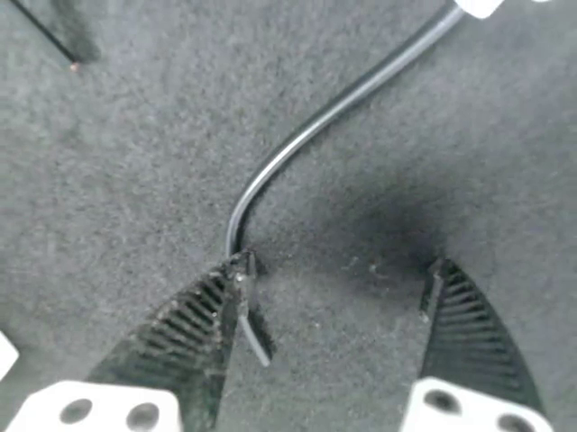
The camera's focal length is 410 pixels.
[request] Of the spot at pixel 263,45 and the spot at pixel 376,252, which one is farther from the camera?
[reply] spot at pixel 376,252
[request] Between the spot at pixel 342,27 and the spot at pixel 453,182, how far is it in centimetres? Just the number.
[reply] 5
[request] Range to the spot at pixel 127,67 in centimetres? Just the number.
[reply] 10
